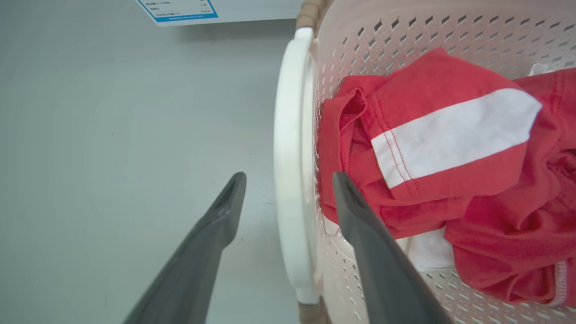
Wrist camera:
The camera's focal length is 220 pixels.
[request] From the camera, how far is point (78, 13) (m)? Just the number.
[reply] 0.291
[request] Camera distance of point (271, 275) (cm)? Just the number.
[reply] 24.6
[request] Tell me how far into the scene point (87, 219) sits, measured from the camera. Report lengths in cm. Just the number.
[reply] 26.1
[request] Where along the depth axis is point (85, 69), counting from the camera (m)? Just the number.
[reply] 0.283
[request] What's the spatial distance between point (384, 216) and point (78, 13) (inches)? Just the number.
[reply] 18.8
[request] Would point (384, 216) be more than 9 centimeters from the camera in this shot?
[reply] yes
